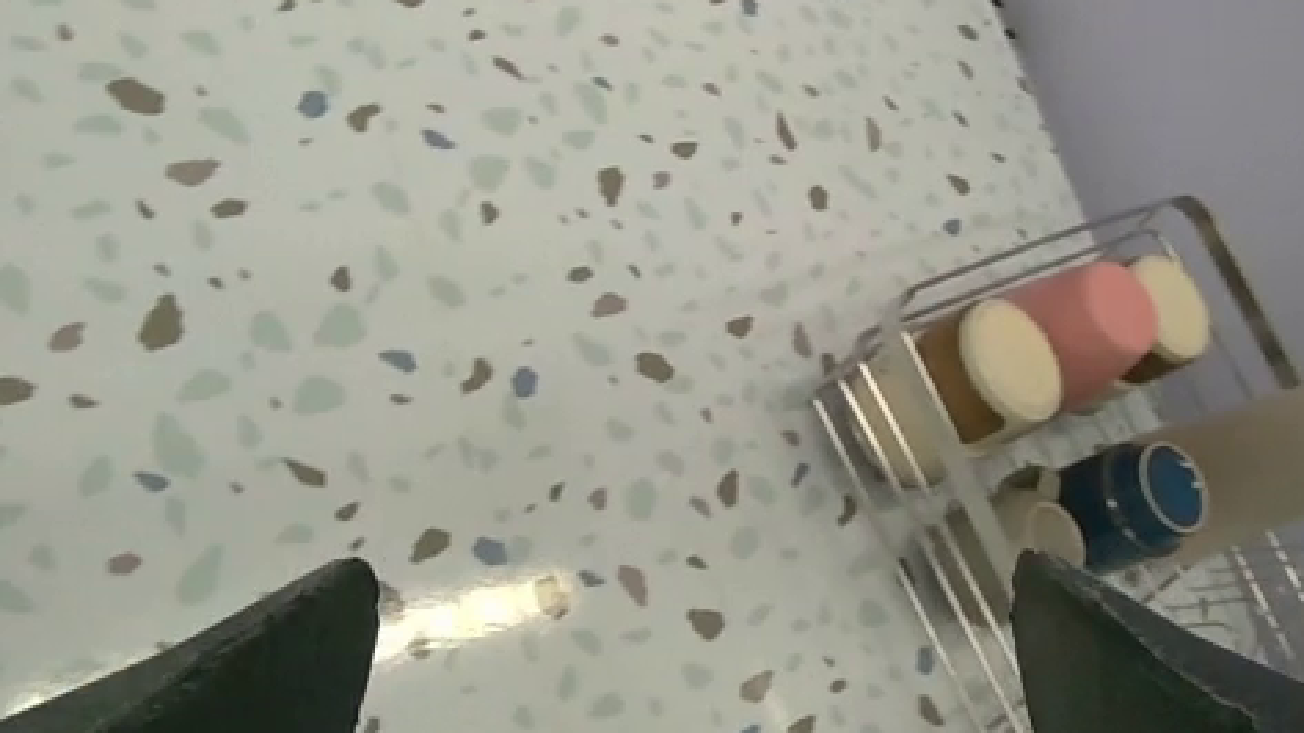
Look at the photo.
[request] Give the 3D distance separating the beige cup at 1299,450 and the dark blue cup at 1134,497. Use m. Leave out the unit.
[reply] 0.103
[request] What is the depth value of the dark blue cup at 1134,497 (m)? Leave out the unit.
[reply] 0.548
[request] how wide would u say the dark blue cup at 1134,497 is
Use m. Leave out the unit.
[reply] 0.071
